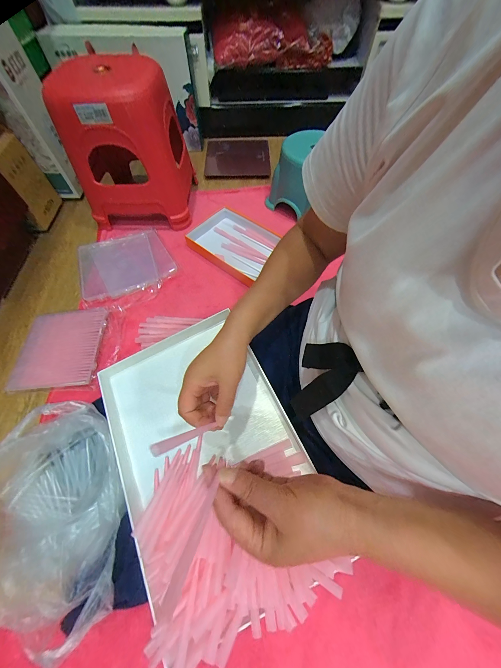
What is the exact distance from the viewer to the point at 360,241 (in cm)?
21.0

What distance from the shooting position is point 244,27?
2.805 feet

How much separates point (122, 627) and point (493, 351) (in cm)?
62.2

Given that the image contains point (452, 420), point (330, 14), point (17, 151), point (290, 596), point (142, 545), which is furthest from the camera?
point (330, 14)

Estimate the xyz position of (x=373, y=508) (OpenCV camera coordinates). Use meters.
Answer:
(0.108, 0.153, 0.211)

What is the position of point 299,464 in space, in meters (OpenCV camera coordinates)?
(0.070, 0.188, 0.345)

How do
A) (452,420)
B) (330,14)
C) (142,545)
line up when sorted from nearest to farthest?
1. (452,420)
2. (142,545)
3. (330,14)

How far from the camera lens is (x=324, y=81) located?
99.5 centimetres

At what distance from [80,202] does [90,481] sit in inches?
36.57

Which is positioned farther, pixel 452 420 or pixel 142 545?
pixel 142 545

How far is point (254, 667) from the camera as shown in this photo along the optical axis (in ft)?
1.22

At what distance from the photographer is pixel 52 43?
74.4 cm

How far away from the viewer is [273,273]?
35.6 cm

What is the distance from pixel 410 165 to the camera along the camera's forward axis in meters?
0.18

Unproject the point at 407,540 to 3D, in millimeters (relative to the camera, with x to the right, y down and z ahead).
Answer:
(129, 169, 197)

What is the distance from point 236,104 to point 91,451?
52.28 inches

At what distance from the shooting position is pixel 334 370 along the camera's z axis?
0.27m

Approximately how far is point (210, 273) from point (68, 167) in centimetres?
62.7

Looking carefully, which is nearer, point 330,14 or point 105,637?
point 105,637

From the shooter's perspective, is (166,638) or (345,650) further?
(345,650)

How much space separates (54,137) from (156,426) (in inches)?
36.93

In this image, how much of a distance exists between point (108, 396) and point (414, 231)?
0.46m

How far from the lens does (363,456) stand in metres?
0.28
